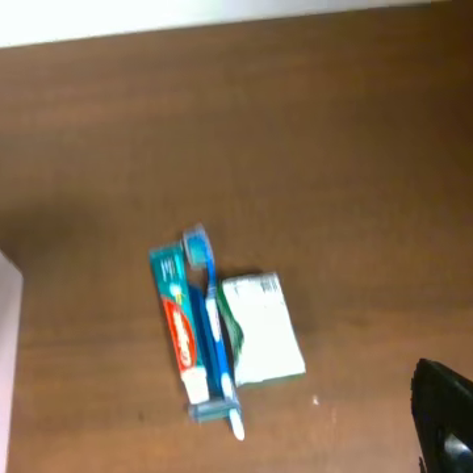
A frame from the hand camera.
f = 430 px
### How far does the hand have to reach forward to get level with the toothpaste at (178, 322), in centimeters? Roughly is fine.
That'd be 23 centimeters.

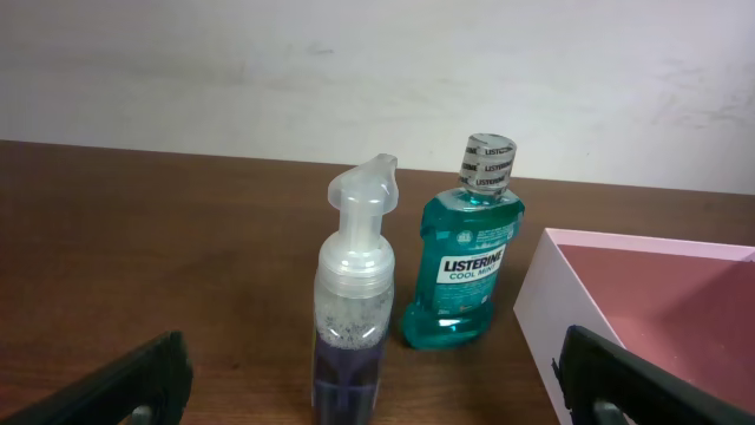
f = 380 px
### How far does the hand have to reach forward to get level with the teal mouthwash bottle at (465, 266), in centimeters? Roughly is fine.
That'd be 15 centimeters.

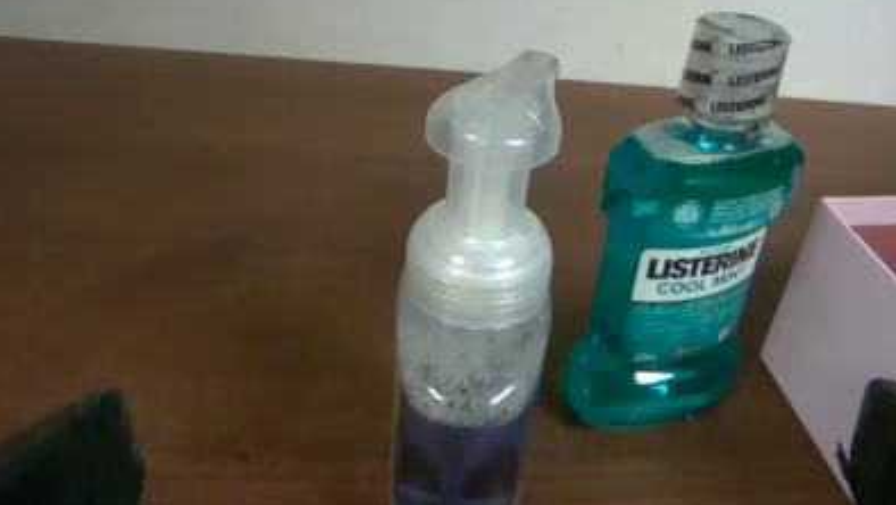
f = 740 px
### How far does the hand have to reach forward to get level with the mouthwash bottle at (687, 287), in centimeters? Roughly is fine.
That'd be 15 centimeters.

